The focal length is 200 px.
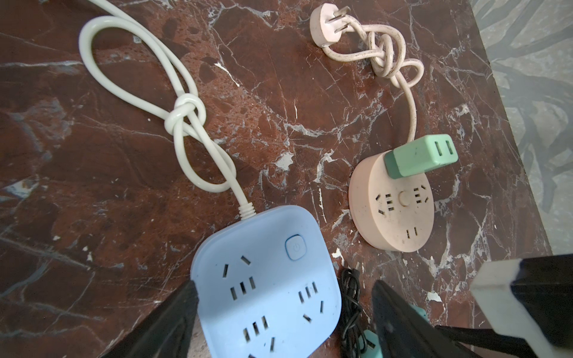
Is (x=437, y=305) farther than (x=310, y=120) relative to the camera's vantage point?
Yes

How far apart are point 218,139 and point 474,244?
0.389 m

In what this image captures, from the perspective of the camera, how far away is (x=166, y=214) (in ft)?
0.479

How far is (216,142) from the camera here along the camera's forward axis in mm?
170

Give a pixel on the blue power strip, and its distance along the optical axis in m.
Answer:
(266, 279), 0.137 m

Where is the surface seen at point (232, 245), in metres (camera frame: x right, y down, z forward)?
(-0.035, 0.042, 0.133)

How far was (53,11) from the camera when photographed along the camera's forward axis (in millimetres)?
139

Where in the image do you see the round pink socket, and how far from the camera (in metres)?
(394, 210), 0.201 metres

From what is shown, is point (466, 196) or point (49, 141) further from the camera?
point (466, 196)

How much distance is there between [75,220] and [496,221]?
1.773 feet

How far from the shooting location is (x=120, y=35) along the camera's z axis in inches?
6.03

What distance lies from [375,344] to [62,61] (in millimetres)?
318

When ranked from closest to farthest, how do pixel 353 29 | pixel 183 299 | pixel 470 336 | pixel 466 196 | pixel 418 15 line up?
pixel 183 299
pixel 470 336
pixel 353 29
pixel 466 196
pixel 418 15

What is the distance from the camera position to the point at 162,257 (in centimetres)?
14.1

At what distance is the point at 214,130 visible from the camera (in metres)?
0.171

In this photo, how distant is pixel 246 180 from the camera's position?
6.87 inches

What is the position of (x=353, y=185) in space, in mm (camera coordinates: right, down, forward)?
(71, 7, 211)

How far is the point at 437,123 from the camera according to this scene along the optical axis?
1.052ft

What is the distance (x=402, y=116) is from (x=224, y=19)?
25.0 centimetres
